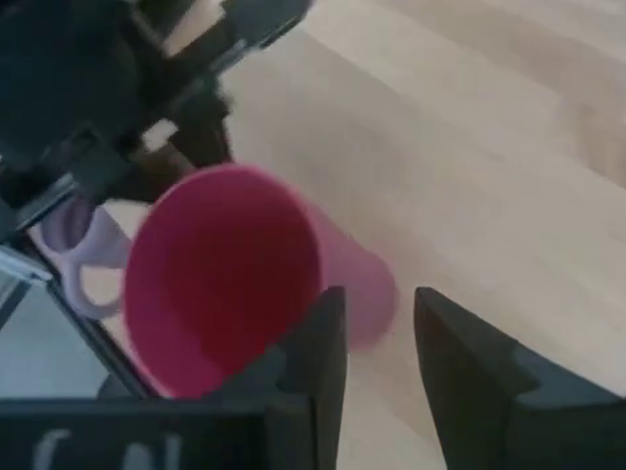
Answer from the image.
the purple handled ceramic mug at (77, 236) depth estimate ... 16.2 inches
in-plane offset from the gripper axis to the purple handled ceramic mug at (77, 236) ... 10.4 inches to the left; 3.6 inches down
